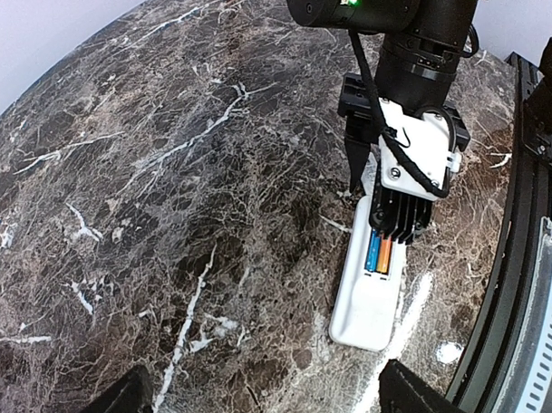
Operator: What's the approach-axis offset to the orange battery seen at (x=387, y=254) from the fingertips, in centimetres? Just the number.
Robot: 14.5
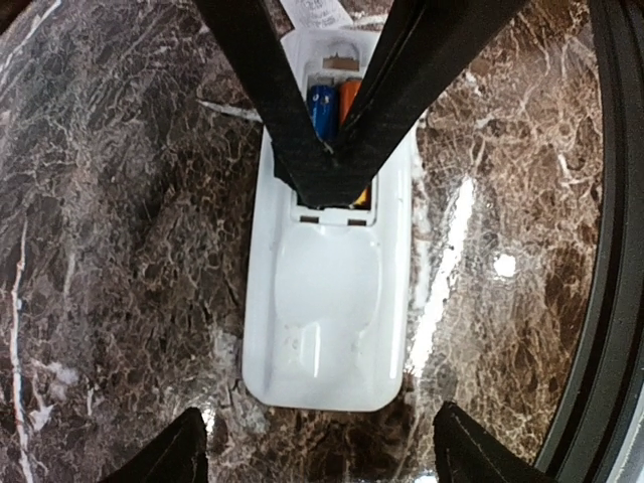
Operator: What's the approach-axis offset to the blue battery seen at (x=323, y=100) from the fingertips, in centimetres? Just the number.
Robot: 5.2
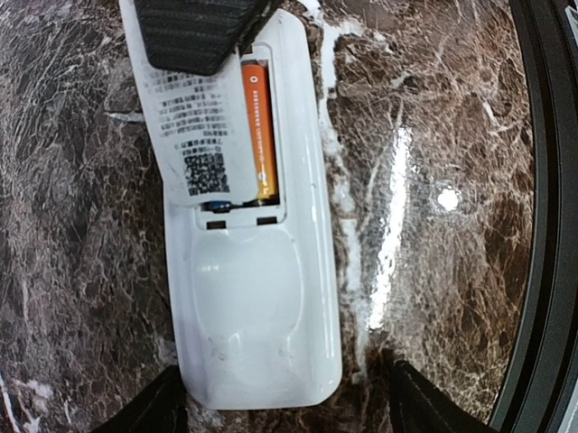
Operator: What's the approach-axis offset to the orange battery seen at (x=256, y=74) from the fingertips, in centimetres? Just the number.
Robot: 3.5
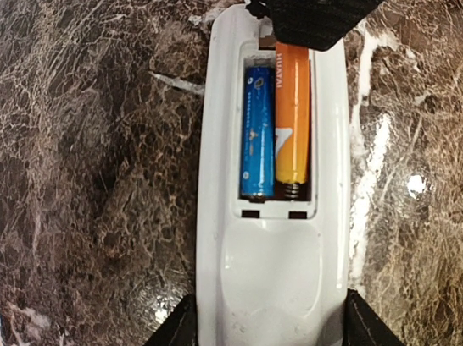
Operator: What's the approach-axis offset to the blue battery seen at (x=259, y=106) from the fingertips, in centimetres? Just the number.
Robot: 2.5
